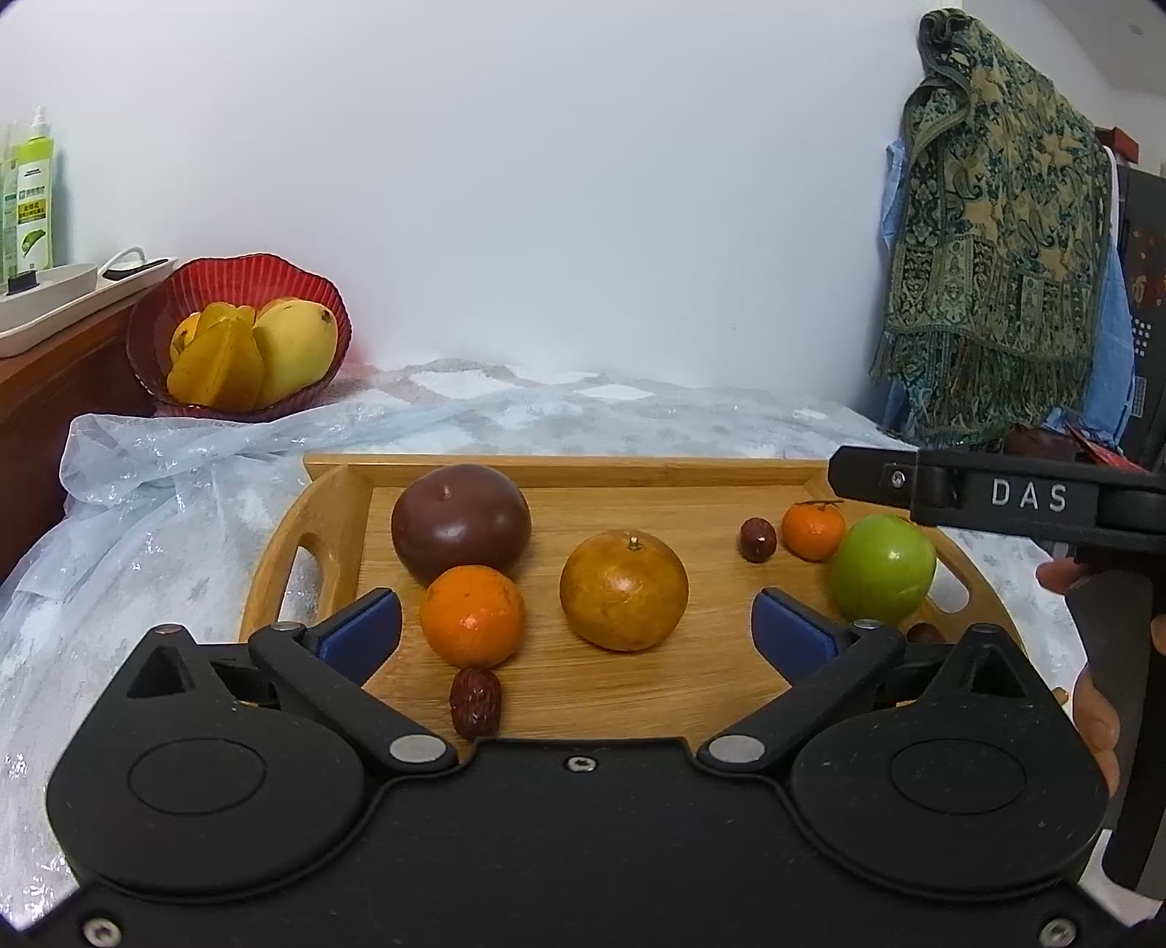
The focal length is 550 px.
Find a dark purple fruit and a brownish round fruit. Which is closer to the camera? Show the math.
Dark purple fruit: pixel (758, 538), depth ≈ 29.2 cm
Brownish round fruit: pixel (621, 584), depth ≈ 21.1 cm
Comparison: 21.1 < 29.2
Closer to the camera: brownish round fruit
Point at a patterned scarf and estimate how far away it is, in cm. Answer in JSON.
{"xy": [998, 261], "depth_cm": 58.3}
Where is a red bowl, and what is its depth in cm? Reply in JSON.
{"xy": [245, 281], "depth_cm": 46.8}
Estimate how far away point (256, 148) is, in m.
0.453
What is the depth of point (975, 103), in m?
0.498
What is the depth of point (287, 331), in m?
0.387
